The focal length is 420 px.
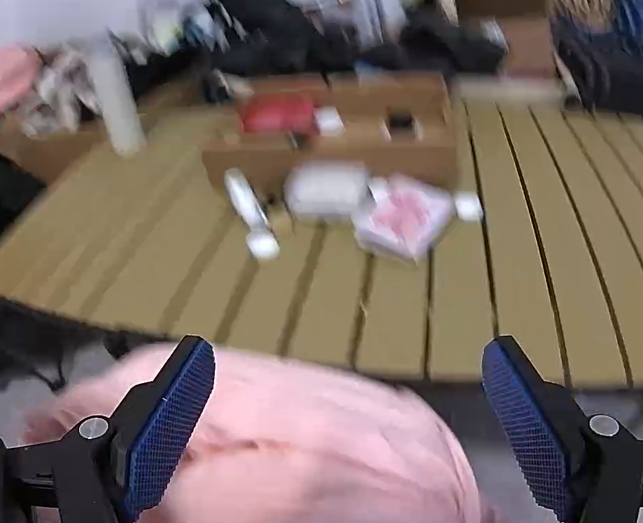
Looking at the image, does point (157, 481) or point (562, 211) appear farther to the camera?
point (562, 211)

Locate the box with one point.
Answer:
(339, 142)

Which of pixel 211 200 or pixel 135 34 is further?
pixel 135 34

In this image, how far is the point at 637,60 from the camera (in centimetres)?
70.0

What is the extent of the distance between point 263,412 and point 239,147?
0.344m

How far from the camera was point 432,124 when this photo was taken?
0.606 m

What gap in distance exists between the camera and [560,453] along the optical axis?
0.067m

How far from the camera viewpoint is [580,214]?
0.419 m

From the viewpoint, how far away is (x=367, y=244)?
419mm

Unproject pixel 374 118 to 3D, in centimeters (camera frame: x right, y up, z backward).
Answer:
(8.2, 22.3, -63.4)

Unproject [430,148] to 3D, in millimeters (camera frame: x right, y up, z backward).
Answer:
(118, 122, -438)

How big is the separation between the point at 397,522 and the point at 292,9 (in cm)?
106.3

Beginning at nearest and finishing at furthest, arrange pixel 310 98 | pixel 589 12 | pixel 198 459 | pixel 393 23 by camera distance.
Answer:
pixel 198 459 → pixel 310 98 → pixel 589 12 → pixel 393 23

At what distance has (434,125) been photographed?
60.0 centimetres

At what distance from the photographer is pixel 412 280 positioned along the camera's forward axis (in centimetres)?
38.6

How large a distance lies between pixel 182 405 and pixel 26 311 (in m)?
0.468

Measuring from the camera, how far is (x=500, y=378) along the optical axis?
0.100 meters

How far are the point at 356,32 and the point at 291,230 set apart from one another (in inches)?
31.68
